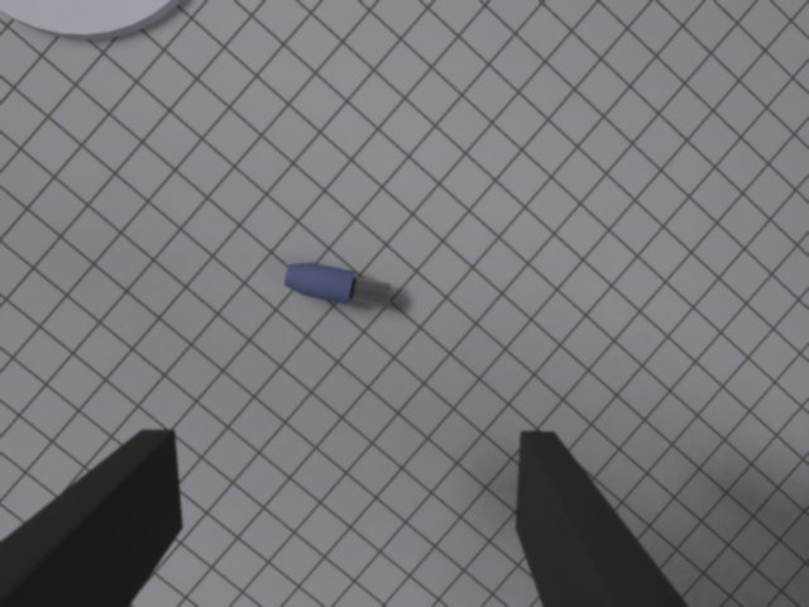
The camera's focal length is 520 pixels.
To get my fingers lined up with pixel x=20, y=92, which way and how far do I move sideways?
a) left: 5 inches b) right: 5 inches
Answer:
a
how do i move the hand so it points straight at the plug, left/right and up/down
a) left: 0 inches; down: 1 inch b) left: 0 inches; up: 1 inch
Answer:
b
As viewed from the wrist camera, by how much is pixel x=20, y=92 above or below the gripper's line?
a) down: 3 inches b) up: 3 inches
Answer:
b
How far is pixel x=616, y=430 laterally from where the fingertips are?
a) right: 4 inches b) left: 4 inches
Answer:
a
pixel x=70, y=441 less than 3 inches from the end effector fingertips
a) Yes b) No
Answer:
b
